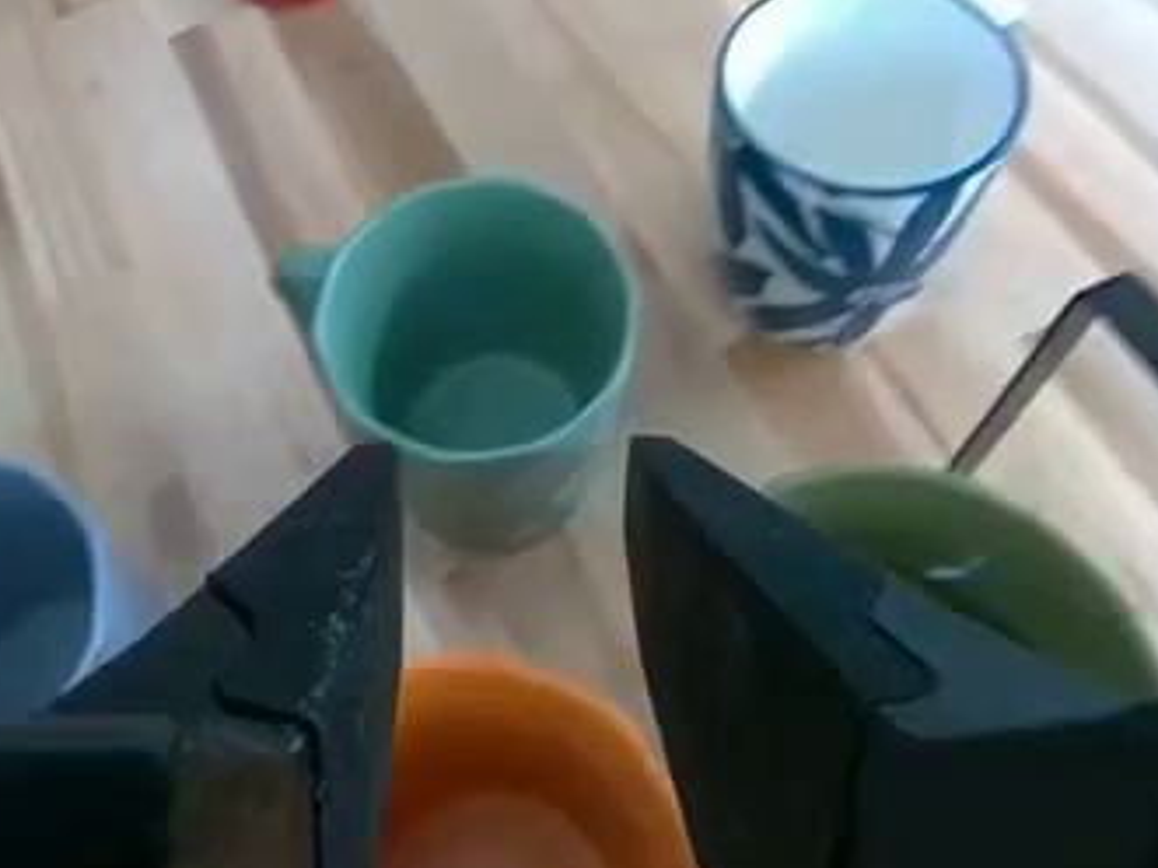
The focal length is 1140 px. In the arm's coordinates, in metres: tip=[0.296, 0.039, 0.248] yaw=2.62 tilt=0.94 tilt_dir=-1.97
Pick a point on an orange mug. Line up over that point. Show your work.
Orange mug: at (537, 831)
Going straight down, the gripper lands at: (582, 756)
Gap right in the image ≈ -0.014 m
Gap up in the image ≈ -0.004 m
Image right, in the arm's axes = (cos(yaw), sin(yaw)) = (cos(2.62), sin(2.62)) = (-0.867, 0.498)
Image up, in the arm's axes = (-sin(yaw), cos(yaw)) = (-0.498, -0.867)
Move = gap right × image right + gap up × image up = -0.014 × (-0.867, 0.498) + (-0.004) × (-0.498, -0.867) = (0.014, -0.004) m
Target = tip + move = (0.296, 0.039) + (0.014, -0.004) = (0.310, 0.035) m
Length of the move = √(0.014² + (-0.004)²) = 0.015 m
Lined up to begin with (within 0.02 m)? 0.015 < 0.02, so yes
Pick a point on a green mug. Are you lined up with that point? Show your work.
Green mug: at (918, 519)
Going straight down, the gripper lands at: (582, 756)
Gap right in the image ≈ 0.076 m
Gap up in the image ≈ 0.048 m
Image right, in the arm's axes = (cos(yaw), sin(yaw)) = (cos(2.62), sin(2.62)) = (-0.867, 0.498)
Image up, in the arm's axes = (-sin(yaw), cos(yaw)) = (-0.498, -0.867)
Move = gap right × image right + gap up × image up = 0.076 × (-0.867, 0.498) + 0.048 × (-0.498, -0.867) = (-0.090, -0.004) m
Target = tip + move = (0.296, 0.039) + (-0.090, -0.004) = (0.206, 0.035) m
Length of the move = √((-0.090)² + (-0.004)²) = 0.090 m
Lined up (within 0.02 m)? 0.090 ≥ 0.02, so no
